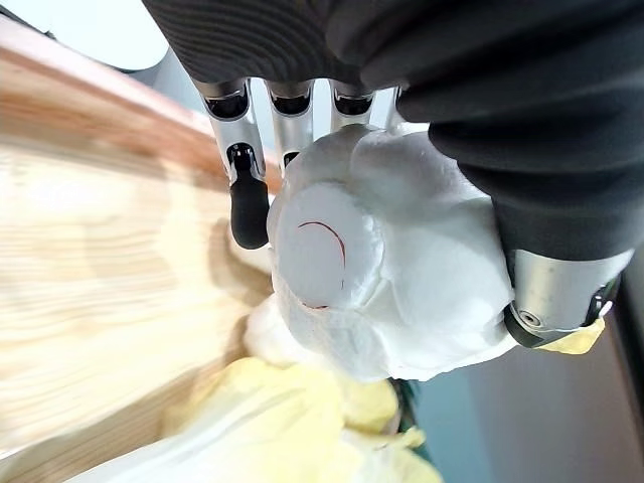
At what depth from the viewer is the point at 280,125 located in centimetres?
14.4

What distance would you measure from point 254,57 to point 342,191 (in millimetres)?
41

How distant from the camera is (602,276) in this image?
0.232 ft

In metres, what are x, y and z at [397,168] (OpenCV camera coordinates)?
(0.019, -0.024, 0.087)

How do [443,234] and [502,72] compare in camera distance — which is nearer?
[502,72]

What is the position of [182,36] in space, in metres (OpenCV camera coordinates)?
(-0.036, -0.052, 0.074)

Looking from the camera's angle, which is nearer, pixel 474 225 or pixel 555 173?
pixel 555 173

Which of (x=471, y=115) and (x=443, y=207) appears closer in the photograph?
(x=471, y=115)

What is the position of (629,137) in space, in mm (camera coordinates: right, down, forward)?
(47, -18, 47)

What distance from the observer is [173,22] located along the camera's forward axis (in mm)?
70

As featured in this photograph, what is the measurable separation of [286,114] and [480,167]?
9.9cm

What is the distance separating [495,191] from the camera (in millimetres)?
67

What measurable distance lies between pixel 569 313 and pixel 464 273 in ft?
0.09

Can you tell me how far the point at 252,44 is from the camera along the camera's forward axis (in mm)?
74

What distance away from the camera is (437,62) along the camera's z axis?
0.05m

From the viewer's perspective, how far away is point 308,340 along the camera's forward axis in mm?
108

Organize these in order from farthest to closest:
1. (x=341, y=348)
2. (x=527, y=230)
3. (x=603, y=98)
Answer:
(x=341, y=348), (x=527, y=230), (x=603, y=98)

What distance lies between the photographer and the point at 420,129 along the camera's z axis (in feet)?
0.29

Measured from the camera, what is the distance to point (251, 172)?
5.73 inches

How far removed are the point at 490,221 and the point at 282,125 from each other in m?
0.10

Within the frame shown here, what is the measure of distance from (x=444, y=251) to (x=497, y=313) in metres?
0.02

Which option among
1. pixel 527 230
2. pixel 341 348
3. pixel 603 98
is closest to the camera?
pixel 603 98

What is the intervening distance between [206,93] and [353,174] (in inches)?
2.49
